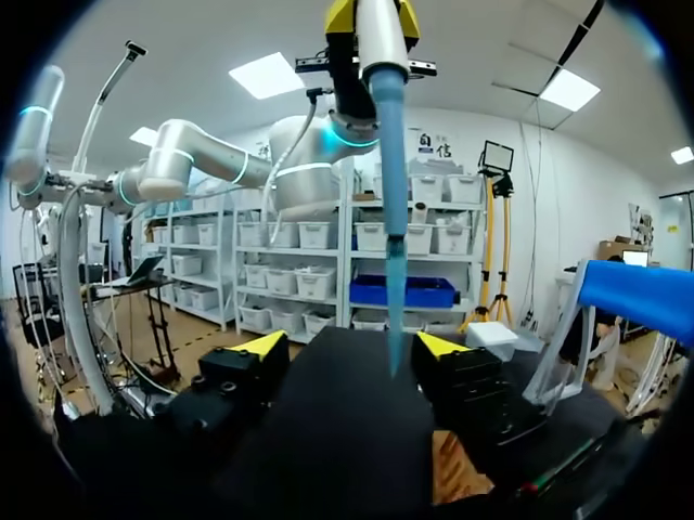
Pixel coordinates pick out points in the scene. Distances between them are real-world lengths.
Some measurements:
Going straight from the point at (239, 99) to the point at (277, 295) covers 2.2m.
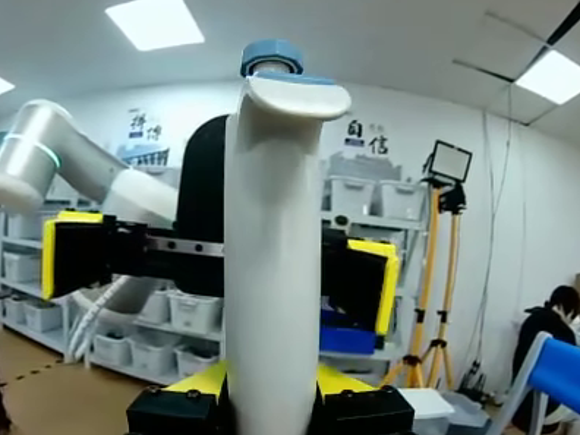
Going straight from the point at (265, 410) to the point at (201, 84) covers 3.0m.
